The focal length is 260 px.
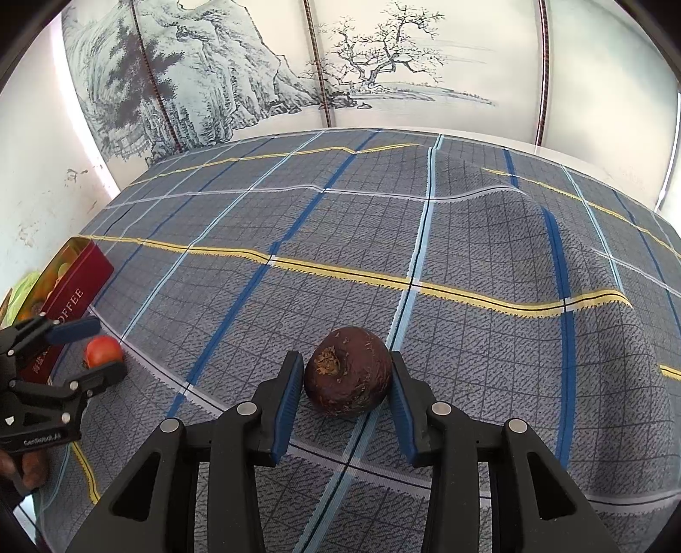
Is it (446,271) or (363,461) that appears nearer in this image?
(363,461)

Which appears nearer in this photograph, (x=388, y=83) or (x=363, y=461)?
(x=363, y=461)

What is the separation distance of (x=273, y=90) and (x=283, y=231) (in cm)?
54.6

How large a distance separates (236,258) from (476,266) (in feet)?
0.646

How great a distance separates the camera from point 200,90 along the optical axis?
1.803 feet

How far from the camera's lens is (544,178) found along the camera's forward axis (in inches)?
10.39

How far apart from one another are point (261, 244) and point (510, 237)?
0.715 ft

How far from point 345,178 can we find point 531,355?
10.25 inches

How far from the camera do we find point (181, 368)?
0.492 feet

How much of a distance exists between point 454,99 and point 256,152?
42.5 cm

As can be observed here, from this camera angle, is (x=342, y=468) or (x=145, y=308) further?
(x=145, y=308)

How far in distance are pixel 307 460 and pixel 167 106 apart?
0.984 meters

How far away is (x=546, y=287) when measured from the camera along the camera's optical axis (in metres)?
0.146

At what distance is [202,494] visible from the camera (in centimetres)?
8.4

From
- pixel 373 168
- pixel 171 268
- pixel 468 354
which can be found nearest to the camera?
pixel 468 354

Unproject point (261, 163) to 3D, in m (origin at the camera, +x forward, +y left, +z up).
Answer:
(0.402, 0.132, 0.191)

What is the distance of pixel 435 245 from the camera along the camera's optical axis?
19.3 centimetres

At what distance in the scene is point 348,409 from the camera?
92mm

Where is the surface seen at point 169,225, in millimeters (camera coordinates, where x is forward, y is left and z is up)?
(311, 241, 74)

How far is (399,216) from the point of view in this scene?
0.226 m

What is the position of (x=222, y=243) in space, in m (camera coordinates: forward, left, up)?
(0.246, 0.119, 0.035)

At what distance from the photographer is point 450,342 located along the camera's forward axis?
136 mm

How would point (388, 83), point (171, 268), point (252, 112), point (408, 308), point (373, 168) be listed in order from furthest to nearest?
1. point (252, 112)
2. point (388, 83)
3. point (373, 168)
4. point (171, 268)
5. point (408, 308)
